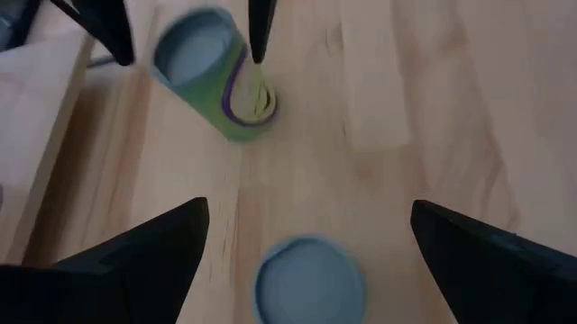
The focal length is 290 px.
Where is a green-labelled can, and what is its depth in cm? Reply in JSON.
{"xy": [205, 67], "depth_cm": 17.3}
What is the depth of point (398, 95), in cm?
21.2
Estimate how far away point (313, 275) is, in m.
0.16
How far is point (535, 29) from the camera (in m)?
0.20
